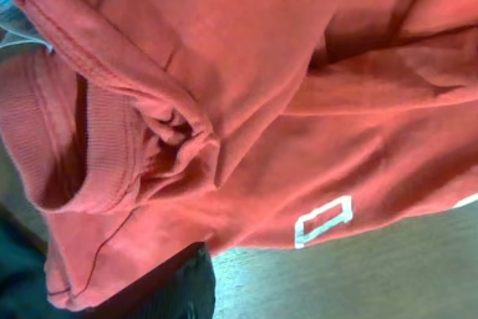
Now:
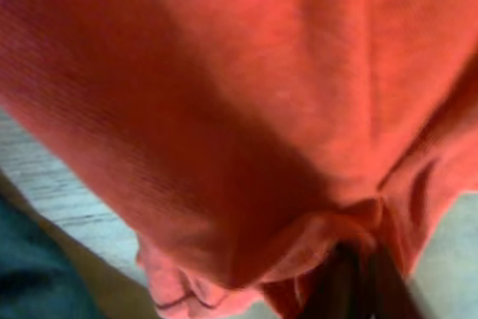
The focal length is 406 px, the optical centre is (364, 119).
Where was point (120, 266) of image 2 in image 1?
hidden
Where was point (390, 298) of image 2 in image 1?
on the gripper
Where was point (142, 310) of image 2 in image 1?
hidden
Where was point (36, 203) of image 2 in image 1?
[18, 216]
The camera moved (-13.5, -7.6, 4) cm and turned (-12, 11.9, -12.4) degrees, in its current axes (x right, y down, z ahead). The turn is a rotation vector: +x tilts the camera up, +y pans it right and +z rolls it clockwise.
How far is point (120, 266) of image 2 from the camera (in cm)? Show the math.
In image 1: hidden, so can't triangulate
Estimated depth ≈ 19.9 cm
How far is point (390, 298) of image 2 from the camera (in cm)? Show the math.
In image 1: it moves with the camera, so can't triangulate
Estimated depth ≈ 6.6 cm
